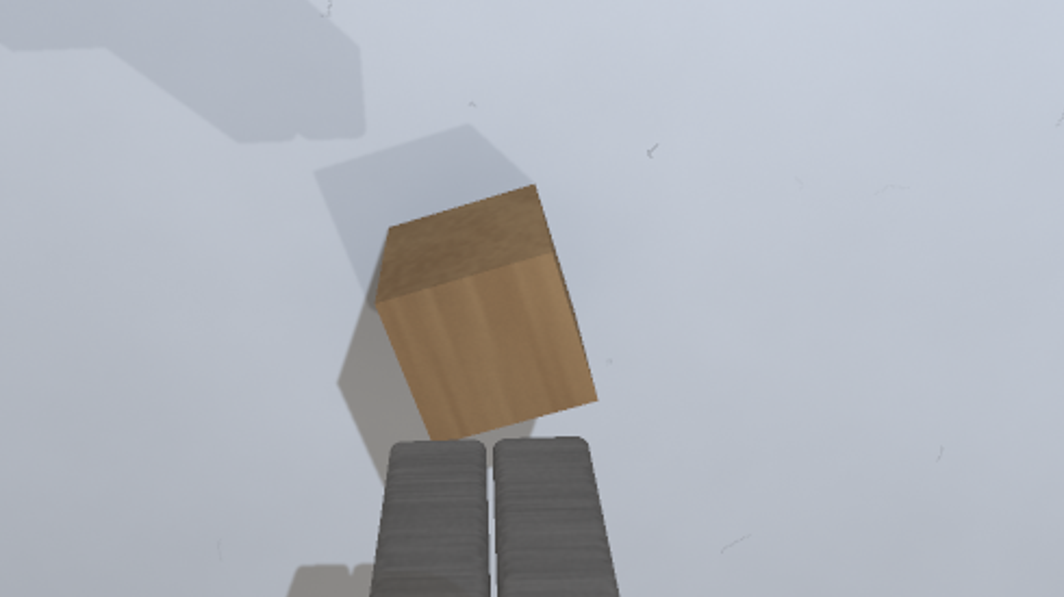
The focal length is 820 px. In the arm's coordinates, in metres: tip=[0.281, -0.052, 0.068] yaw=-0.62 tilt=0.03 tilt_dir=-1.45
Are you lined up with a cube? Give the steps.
Cube: pixel (483, 318)
Where the gripper would land: (480, 316)
Offset right in the image ≈ 0.001 m
Offset up in the image ≈ 0.001 m
Image right, in the arm's axes = (cos(yaw), sin(yaw)) = (cos(-0.62), sin(-0.62)) = (0.814, -0.581)
Image up, in the arm's axes = (-sin(yaw), cos(yaw)) = (0.581, 0.814)
Move = offset right × image right + offset up × image up = 0.001 × (0.814, -0.581) + 0.001 × (0.581, 0.814) = (0.001, 0.000) m
Target = tip + move = (0.281, -0.052) + (0.001, 0.000) = (0.282, -0.052) m
Length of the move = √(0.001² + 0.000²) = 0.001 m
Lined up (within 0.02 m)? 0.001 < 0.02, so yes
